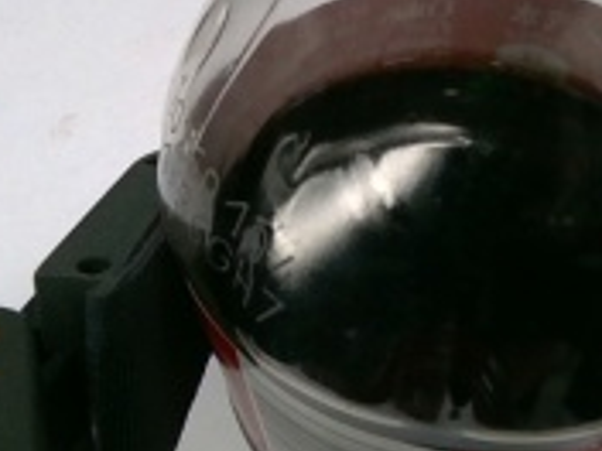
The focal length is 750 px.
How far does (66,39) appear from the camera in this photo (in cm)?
29.1

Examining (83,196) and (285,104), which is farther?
(83,196)

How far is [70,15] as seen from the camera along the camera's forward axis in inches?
11.75

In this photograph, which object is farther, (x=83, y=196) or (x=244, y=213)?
(x=83, y=196)

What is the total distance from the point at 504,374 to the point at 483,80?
25 mm

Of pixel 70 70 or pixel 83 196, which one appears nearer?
pixel 83 196

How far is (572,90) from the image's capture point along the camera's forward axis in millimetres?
60

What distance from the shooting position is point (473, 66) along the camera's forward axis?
6.1 cm

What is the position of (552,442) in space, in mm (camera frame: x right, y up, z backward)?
(21, -18, -61)

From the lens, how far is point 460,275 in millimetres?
61

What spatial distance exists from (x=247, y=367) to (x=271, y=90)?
1.02 inches

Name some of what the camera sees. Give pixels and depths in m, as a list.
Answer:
- small cola bottle (480, 271): 0.061 m

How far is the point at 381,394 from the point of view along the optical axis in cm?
6.3

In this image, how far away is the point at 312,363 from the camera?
0.065m

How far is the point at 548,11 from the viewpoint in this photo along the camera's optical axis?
5.9 cm

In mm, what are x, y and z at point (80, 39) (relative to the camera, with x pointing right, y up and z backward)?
(-82, 71, -290)
